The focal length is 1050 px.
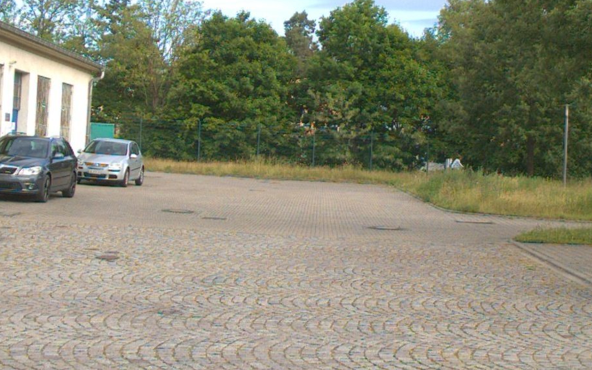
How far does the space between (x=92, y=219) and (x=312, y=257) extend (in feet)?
21.7

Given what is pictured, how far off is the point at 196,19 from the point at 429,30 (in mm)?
19614

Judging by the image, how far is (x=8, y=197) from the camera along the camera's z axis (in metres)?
24.6

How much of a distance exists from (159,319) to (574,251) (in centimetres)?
909

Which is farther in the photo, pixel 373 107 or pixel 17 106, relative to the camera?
pixel 373 107

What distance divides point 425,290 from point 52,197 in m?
16.5

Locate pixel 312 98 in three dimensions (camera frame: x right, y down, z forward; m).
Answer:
(1.10, -5.48, 69.00)

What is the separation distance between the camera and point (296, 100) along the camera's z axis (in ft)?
230

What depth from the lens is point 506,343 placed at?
27.5ft

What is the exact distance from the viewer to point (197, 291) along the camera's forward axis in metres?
10.7

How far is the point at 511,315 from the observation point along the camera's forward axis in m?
9.91

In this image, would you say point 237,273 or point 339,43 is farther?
point 339,43

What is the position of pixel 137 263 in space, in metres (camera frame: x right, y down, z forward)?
(-1.91, 0.90, 12.76)

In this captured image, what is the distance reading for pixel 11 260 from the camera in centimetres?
1261

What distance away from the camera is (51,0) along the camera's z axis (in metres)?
66.9

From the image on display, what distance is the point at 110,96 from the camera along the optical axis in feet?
231

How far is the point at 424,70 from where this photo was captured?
66980 millimetres

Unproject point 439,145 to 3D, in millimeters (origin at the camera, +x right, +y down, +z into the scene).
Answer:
(9105, -2380, 66405)

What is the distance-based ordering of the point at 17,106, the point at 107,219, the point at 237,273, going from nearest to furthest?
the point at 237,273, the point at 107,219, the point at 17,106

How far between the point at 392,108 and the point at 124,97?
63.3 ft

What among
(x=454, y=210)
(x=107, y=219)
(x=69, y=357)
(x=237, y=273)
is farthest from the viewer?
(x=454, y=210)

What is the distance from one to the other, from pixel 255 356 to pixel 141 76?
61339 millimetres

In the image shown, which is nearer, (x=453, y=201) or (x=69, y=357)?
(x=69, y=357)
